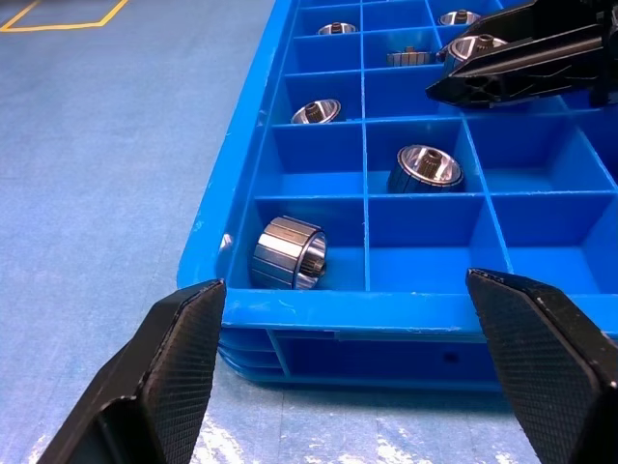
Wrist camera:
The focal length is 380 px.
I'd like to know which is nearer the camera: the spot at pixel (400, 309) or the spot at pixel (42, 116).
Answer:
spot at pixel (400, 309)
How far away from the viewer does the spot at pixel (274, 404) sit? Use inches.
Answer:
6.0
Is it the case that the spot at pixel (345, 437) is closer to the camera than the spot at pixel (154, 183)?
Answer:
Yep
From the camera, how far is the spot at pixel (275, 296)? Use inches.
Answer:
4.7
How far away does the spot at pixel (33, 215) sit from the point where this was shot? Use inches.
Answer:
9.9
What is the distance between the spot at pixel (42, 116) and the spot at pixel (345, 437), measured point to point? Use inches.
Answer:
14.8
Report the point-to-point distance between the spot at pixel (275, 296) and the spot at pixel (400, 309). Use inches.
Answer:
1.5
